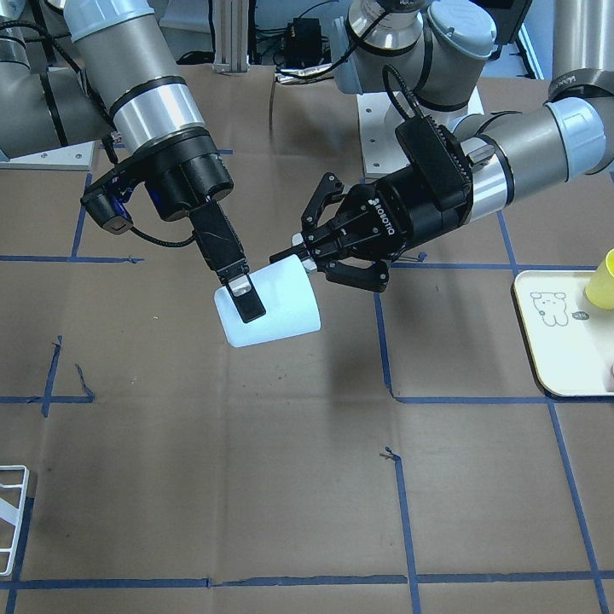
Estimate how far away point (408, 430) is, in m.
0.845
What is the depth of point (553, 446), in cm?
83.9
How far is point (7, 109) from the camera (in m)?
0.581
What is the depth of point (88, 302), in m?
0.922
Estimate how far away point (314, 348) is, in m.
0.903
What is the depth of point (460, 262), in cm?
99.3
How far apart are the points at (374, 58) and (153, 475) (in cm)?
69.5
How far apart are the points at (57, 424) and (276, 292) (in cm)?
45.6
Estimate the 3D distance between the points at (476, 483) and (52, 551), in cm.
56.0
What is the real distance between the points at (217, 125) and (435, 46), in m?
0.411
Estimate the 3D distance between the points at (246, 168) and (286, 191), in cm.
9.4
